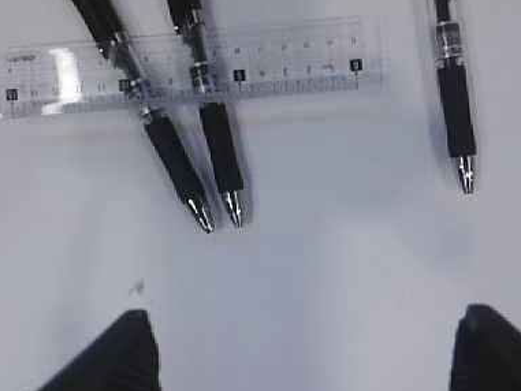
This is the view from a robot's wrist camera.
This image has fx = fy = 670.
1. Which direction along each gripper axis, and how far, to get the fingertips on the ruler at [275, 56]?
0.3 inches left, then 0.2 inches up, then 7.4 inches forward.
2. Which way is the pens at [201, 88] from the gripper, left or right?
Left.
